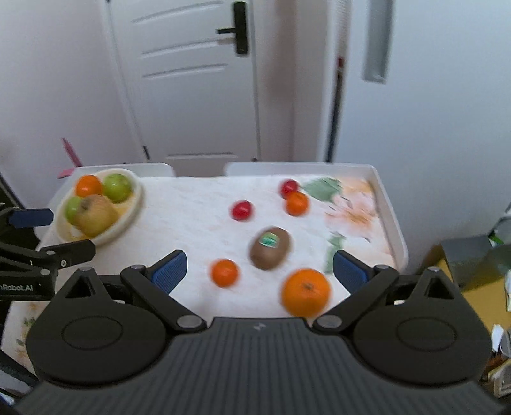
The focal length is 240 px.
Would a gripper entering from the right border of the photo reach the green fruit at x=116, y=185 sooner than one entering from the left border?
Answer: no
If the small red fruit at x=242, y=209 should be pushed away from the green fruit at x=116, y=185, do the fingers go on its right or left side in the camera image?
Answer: left
